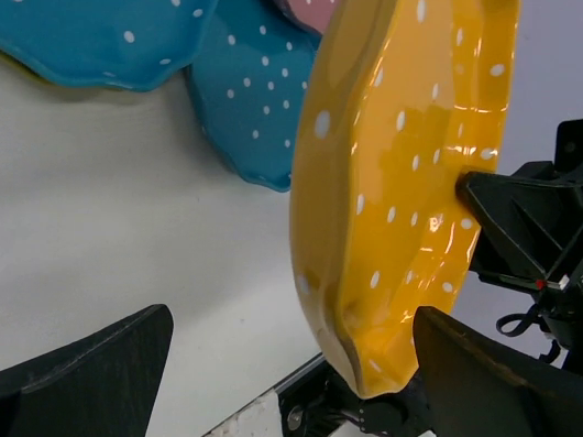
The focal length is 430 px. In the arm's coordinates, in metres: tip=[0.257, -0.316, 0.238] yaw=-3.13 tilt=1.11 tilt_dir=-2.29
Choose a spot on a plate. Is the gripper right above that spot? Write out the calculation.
Plate: pixel (86, 40)
Where the gripper would land: (35, 258)
Gap right in the picture ≈ 0.025 m
Gap up in the picture ≈ 0.132 m
Picture right, in the arm's axes = (cos(yaw), sin(yaw)) = (cos(-3.13), sin(-3.13)) = (-1.000, -0.012)
Picture up, in the arm's axes = (-sin(yaw), cos(yaw)) = (0.012, -1.000)
Move = gap right * picture right + gap up * picture up = 0.025 * (-1.000, -0.012) + 0.132 * (0.012, -1.000) = (-0.023, -0.132) m
Goal = tip + move = (0.257, -0.316) + (-0.023, -0.132) = (0.234, -0.448) m
Length of the move = sqrt((-0.023)^2 + (-0.132)^2) = 0.134 m
Lined up (within 0.02 m)? 0.134 >= 0.02, so no
